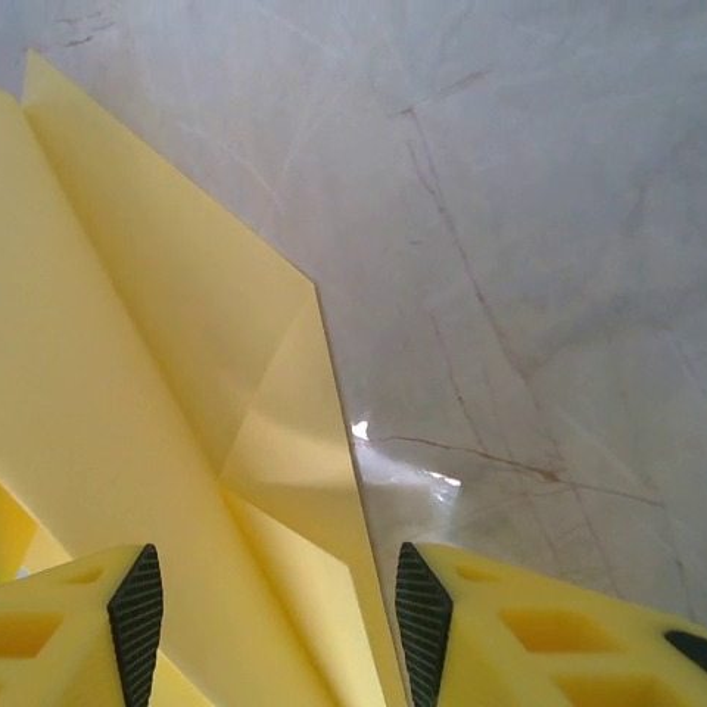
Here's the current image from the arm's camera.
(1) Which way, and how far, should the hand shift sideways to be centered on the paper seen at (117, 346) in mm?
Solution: Left: 36 millimeters.
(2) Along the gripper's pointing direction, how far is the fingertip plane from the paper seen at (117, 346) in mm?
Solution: 49 millimeters.
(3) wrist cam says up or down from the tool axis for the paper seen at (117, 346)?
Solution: Up.
